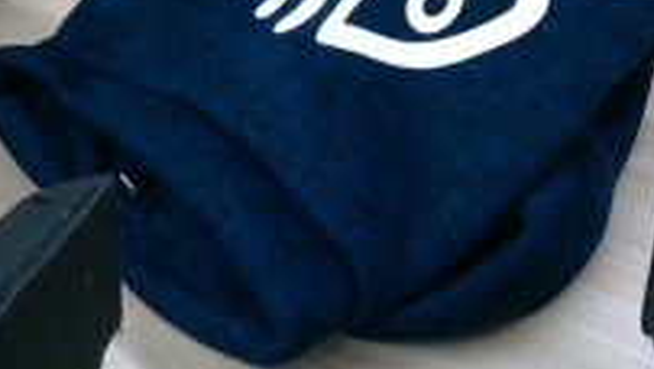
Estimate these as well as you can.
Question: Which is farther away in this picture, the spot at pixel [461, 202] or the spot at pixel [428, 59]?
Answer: spot at pixel [428, 59]

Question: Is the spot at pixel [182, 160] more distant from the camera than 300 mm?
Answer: no

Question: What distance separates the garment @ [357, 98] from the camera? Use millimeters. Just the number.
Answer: 210

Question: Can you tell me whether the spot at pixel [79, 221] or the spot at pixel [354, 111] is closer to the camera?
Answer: spot at pixel [79, 221]

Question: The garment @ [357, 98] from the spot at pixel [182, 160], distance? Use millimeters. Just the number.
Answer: 55

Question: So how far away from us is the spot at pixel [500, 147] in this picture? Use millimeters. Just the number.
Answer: 194

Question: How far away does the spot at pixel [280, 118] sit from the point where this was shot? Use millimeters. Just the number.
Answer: 208

